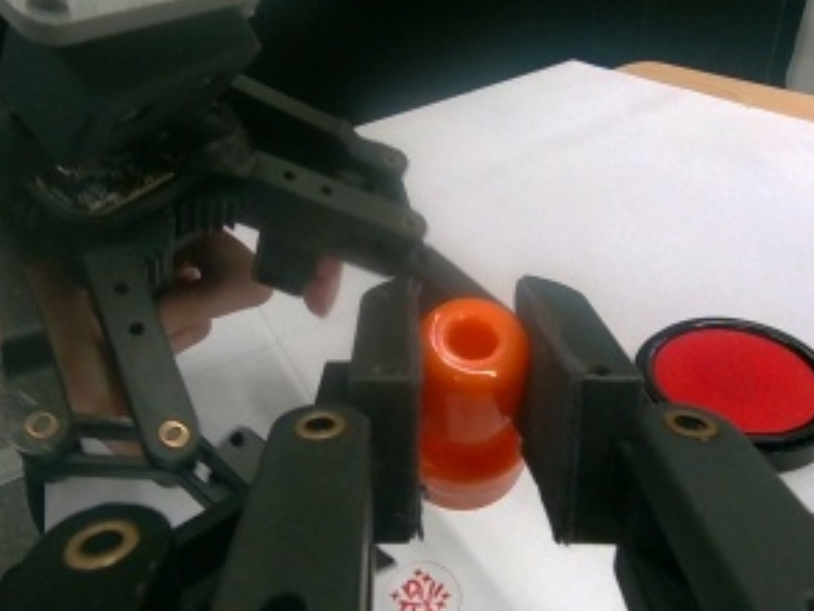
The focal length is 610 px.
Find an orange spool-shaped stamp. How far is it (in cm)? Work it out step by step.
Pixel: (475, 336)
Edge pixels: (475, 299), (475, 506)
Apparent size = 506 - 299 = 207 px
Actual size ≈ 3.3 cm
Depth = focal length × actual size / apparent size = 610 × 3.3 / 207 = 9.7 cm
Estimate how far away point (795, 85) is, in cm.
158.5
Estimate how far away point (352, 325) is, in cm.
29.6
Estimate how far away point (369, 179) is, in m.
0.177
